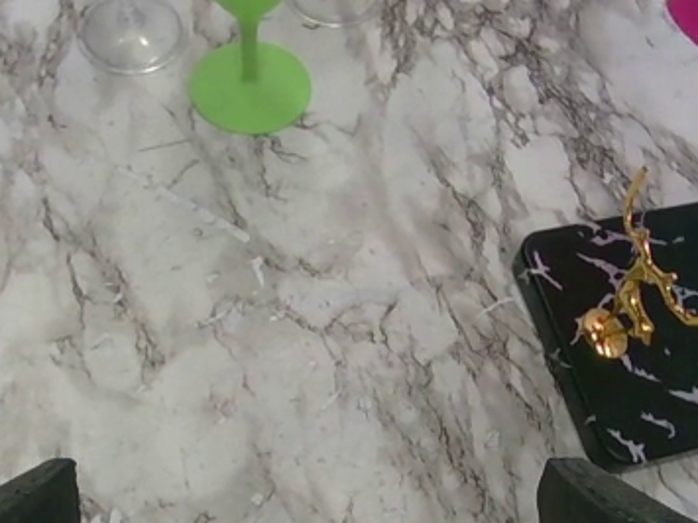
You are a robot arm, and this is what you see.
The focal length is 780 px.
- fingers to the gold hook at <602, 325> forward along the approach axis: 19.6cm
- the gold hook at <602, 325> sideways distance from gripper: right by 14.4cm
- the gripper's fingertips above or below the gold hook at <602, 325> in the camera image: below
